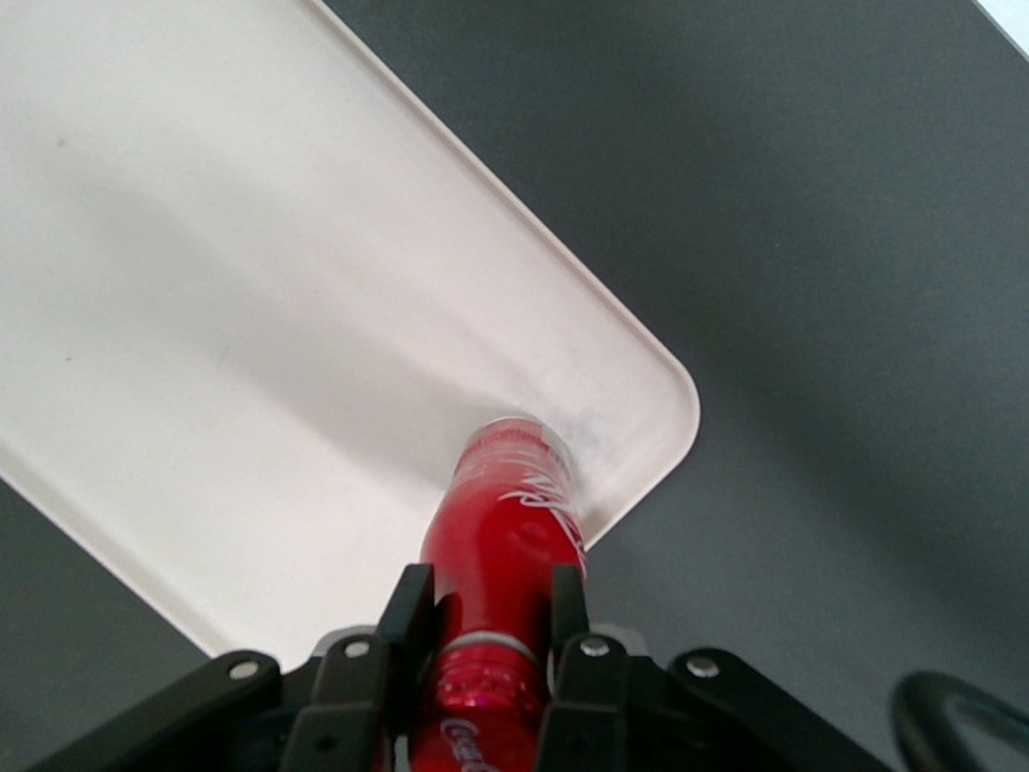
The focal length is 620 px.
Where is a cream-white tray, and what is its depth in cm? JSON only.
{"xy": [243, 322], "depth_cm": 29.5}
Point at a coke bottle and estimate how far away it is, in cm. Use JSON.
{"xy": [504, 531], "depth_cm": 16.6}
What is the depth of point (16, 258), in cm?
28.9
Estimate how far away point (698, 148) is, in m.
0.28
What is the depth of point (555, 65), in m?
0.28
